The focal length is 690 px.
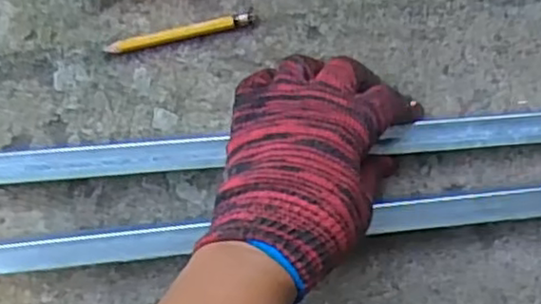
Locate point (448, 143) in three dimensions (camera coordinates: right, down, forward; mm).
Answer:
(114, -5, 434)

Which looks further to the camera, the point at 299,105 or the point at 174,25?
the point at 174,25

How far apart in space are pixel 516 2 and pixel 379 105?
128mm

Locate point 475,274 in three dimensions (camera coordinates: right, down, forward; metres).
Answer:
(0.142, 0.084, 0.467)

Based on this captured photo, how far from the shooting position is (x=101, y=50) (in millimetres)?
446

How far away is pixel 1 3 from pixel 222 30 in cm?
14.1

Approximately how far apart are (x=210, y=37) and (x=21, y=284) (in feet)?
0.692

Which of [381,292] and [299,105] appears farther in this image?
[381,292]

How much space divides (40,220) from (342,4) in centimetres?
24.6

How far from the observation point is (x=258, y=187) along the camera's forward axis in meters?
0.382

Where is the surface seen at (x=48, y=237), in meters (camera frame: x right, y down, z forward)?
(-0.147, 0.057, 0.460)

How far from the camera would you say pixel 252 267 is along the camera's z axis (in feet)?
1.135

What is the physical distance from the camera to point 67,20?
444mm

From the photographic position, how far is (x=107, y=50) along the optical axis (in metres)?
0.443

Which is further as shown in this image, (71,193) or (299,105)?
(71,193)

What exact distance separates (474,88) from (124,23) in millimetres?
233

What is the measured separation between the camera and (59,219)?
46.2 cm

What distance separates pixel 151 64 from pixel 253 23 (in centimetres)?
7.1

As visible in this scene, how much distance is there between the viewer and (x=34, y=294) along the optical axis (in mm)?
471

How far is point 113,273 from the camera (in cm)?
46.9

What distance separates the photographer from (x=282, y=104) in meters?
0.401
